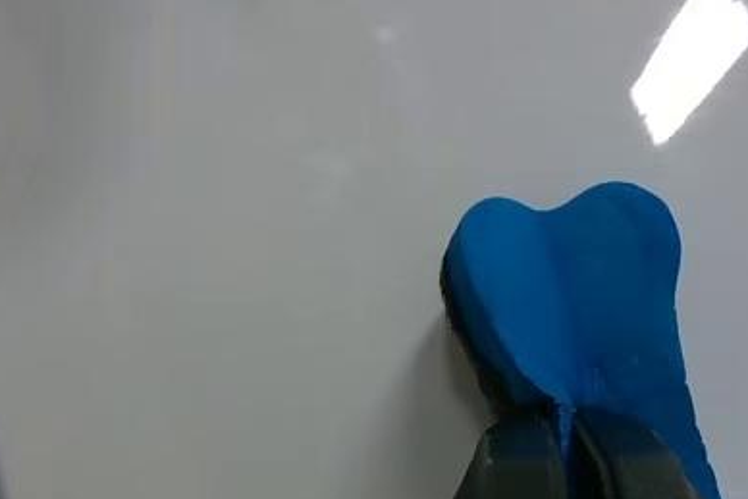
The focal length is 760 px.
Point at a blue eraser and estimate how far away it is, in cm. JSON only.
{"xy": [563, 293], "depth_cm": 10.9}
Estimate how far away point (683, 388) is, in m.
0.104
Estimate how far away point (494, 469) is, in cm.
7.5
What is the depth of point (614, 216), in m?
0.114
